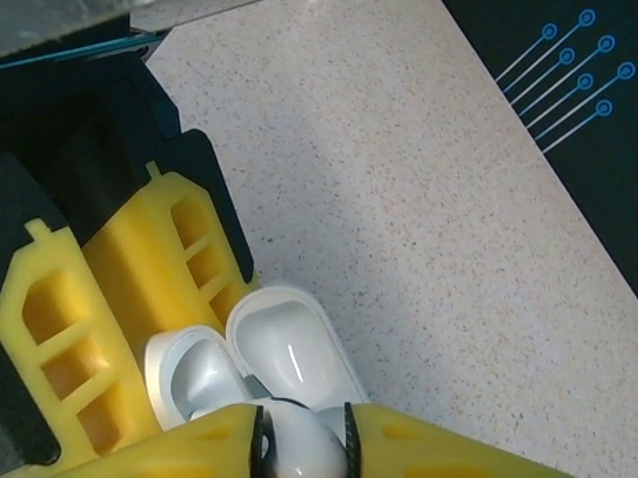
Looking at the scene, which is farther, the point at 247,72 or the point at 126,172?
the point at 247,72

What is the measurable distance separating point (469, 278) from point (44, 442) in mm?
458

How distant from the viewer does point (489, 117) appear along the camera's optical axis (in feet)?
2.120

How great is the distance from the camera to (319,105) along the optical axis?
518mm

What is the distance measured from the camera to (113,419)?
0.099m

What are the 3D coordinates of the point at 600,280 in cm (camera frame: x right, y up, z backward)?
(30.6, -4.5, -59.7)

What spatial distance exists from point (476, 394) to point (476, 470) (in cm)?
40.4

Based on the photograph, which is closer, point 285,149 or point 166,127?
point 166,127

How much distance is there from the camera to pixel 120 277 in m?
0.117

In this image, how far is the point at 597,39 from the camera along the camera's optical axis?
59.2cm

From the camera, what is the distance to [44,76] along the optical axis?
3.73 inches

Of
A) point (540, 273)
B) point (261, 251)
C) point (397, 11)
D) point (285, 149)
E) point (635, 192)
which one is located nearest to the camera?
point (261, 251)

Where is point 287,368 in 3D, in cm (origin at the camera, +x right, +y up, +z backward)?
(-0.7, -2.8, -11.5)

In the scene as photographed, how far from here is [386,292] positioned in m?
0.451

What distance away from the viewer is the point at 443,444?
0.244ft

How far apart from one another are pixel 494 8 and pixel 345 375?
2.225 ft

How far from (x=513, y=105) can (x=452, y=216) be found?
238mm

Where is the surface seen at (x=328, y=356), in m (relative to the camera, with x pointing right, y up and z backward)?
(0.002, -0.025, -0.115)

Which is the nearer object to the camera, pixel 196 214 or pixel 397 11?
pixel 196 214

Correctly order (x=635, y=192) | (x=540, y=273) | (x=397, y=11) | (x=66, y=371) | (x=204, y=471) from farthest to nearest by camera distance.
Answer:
1. (x=397, y=11)
2. (x=635, y=192)
3. (x=540, y=273)
4. (x=66, y=371)
5. (x=204, y=471)

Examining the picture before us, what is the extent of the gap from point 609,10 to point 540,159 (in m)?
0.172

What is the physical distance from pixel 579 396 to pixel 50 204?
0.521m

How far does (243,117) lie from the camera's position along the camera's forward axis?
1.535ft
